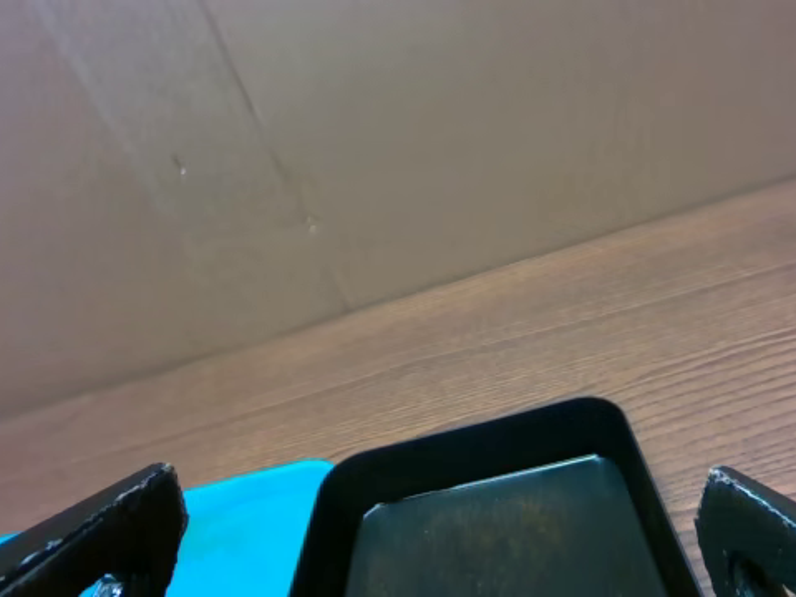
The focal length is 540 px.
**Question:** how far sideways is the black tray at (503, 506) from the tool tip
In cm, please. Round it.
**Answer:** 4 centimetres to the right.

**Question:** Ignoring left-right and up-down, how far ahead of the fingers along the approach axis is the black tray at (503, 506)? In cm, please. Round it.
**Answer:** 17 centimetres.

